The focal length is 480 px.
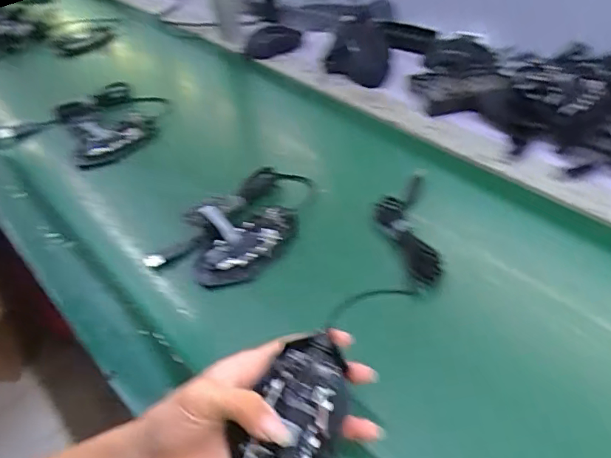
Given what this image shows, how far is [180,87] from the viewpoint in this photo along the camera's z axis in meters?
0.972

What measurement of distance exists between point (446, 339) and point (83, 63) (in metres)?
0.759

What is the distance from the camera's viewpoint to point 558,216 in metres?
0.488

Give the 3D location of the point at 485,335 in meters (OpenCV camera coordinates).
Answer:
(0.165, 0.097, 0.425)

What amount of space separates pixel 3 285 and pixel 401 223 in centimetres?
98.8

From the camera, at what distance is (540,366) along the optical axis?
0.414m

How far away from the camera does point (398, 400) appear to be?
44.7 centimetres

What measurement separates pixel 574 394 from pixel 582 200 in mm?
212

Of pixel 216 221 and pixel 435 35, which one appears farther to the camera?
pixel 435 35

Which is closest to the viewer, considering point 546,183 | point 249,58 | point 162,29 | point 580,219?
point 580,219

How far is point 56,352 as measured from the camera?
3.927ft

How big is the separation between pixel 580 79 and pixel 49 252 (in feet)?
2.100

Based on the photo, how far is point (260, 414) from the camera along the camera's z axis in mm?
302

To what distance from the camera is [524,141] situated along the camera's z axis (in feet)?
1.850

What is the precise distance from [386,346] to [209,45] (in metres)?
0.658

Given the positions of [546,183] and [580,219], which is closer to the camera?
[580,219]

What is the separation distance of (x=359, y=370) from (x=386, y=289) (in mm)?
127

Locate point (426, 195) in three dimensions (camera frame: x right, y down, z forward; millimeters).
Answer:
(136, -38, 527)

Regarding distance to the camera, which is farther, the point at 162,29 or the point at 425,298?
the point at 162,29

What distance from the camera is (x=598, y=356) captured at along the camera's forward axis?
0.398 metres

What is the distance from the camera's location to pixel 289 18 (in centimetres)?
83.5

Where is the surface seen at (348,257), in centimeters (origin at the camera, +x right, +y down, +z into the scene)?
(4.3, 2.9, 47.6)

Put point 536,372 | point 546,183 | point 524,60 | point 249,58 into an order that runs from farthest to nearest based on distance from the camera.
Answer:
1. point 249,58
2. point 524,60
3. point 546,183
4. point 536,372
